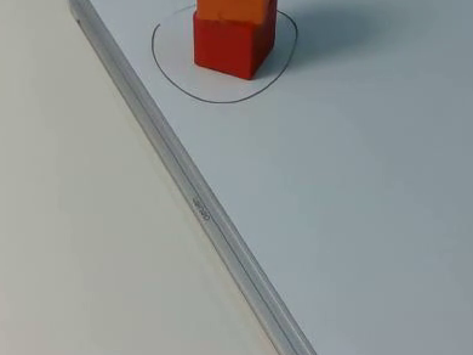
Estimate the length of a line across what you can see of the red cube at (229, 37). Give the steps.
Actual size ~ 6.6 cm
Edges: (194, 37), (274, 37)
Size in pixels = 274 - 194 = 80 px
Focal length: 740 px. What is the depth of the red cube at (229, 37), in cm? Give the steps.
Depth = focal length * actual size / size in pixels = 740 * 6.6 / 80 = 61.0 cm
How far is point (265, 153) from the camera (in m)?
0.540
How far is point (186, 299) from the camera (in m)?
0.466
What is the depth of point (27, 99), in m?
0.603
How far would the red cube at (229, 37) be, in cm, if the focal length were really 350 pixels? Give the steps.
Depth = focal length * actual size / size in pixels = 350 * 6.6 / 80 = 28.9 cm
